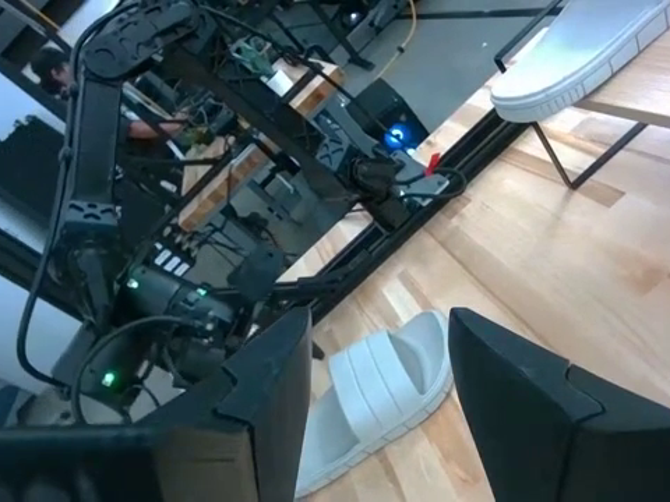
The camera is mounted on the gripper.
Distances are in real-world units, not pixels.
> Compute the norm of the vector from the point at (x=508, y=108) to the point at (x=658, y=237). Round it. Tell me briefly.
approx 18 cm
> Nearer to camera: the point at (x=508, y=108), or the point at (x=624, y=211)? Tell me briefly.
The point at (x=508, y=108), I think.
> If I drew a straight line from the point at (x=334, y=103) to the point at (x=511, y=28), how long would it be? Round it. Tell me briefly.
About 185 cm, straight-line.
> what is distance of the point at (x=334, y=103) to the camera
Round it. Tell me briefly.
The camera is 158 cm from the point at (x=334, y=103).
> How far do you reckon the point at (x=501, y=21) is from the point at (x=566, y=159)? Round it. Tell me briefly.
Around 291 cm, point to point.
